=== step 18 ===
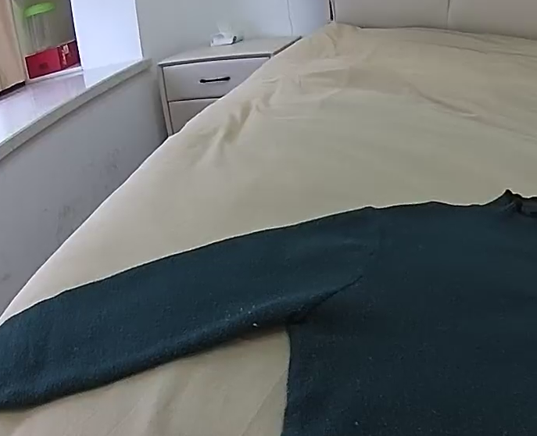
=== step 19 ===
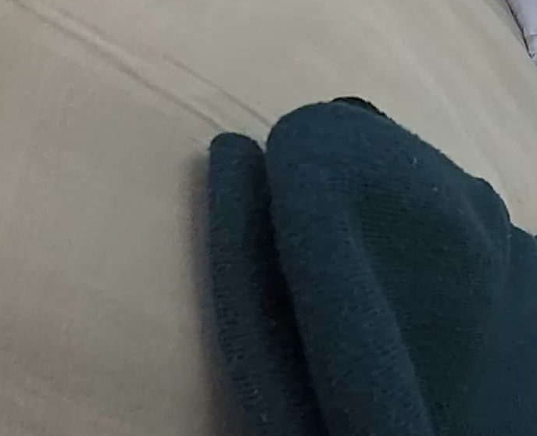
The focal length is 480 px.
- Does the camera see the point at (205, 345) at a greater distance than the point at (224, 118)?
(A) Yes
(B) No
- B
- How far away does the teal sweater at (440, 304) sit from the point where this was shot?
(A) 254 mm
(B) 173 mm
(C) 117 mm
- C
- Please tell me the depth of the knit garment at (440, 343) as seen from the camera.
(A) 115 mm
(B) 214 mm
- A
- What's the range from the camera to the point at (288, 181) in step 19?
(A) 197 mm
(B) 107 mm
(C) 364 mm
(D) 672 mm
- B
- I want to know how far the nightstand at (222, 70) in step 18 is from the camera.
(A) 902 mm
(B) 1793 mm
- B
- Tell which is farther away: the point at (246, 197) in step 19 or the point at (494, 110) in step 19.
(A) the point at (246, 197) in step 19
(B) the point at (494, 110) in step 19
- B
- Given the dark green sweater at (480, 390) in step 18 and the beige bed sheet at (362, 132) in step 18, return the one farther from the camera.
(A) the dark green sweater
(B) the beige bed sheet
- B
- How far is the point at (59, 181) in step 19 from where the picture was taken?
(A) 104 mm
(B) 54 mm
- A
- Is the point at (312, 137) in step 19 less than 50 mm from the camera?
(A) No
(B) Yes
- A
